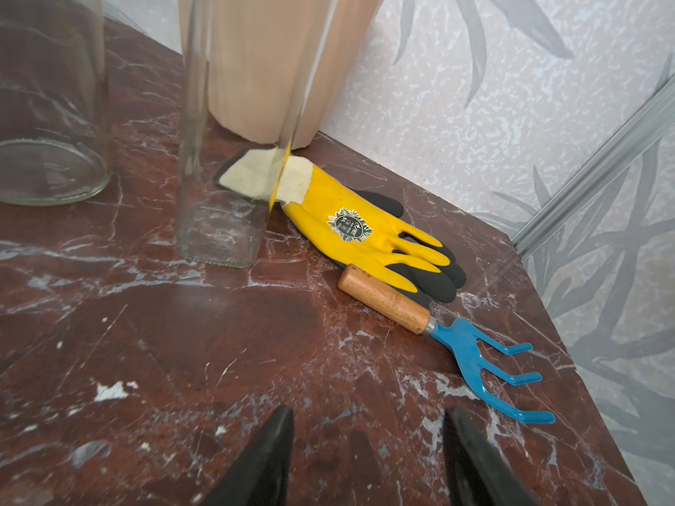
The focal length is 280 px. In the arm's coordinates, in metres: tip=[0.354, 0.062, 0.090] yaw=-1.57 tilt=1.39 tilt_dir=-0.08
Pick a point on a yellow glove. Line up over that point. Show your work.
Yellow glove: pixel (357, 219)
Where the gripper would land: (299, 490)
Offset right in the image ≈ 0.009 m
Offset up in the image ≈ 0.203 m
Image right, in the arm's axes = (cos(yaw), sin(yaw)) = (cos(-1.57), sin(-1.57)) = (0.001, -1.000)
Image up, in the arm's axes = (-sin(yaw), cos(yaw)) = (1.000, 0.001)
Move = offset right * image right + offset up * image up = 0.009 * (0.001, -1.000) + 0.203 * (1.000, 0.001) = (0.203, -0.009) m
Target = tip + move = (0.354, 0.062) + (0.203, -0.009) = (0.557, 0.053) m
Distance to move = sqrt(0.203^2 + (-0.009)^2) = 0.203 m
Lined up already (within 0.02 m)? 0.203 >= 0.02, so no
